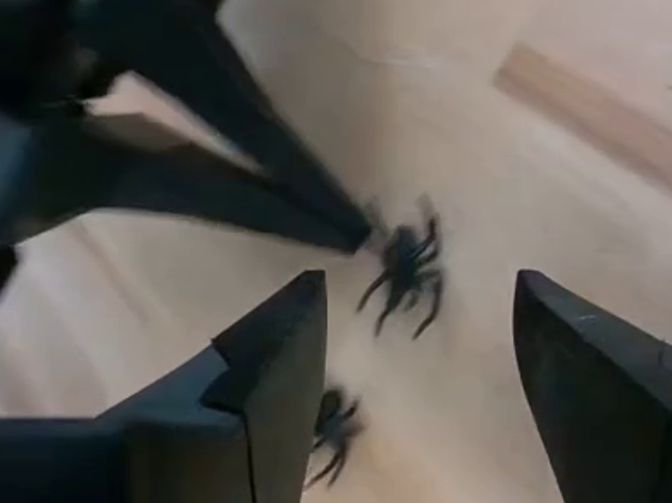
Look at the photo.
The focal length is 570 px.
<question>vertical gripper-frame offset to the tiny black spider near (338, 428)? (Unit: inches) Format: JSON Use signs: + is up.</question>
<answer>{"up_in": -2}</answer>
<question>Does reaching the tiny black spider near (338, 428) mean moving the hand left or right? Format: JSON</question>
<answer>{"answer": "left"}</answer>
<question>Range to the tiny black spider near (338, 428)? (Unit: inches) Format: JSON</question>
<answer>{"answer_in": 6}</answer>
